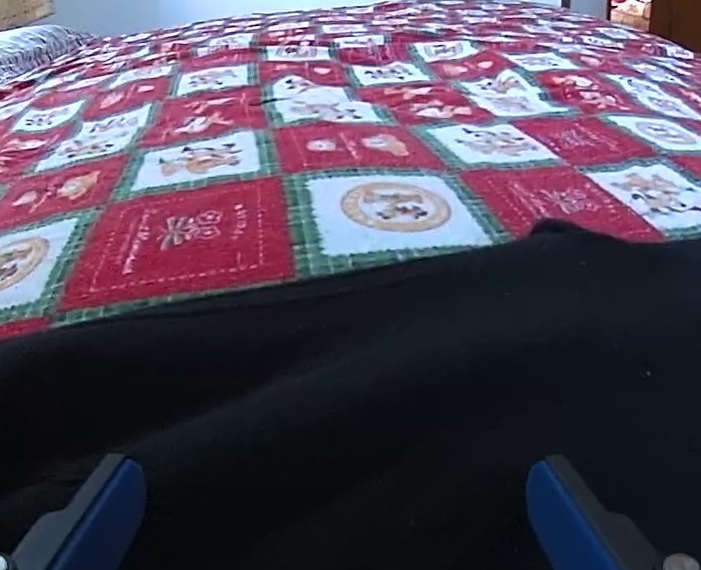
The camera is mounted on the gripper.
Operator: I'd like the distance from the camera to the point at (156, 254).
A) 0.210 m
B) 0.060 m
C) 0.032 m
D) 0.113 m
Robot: A
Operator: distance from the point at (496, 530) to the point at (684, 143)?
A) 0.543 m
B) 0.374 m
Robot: B
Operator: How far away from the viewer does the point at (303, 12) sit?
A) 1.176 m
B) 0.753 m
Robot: A
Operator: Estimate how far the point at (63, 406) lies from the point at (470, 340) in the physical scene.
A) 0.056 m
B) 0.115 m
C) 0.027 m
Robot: B
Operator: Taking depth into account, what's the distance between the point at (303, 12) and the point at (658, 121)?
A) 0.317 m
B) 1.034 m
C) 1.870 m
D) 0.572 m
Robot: B
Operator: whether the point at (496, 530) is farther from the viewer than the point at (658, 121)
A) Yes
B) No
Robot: B
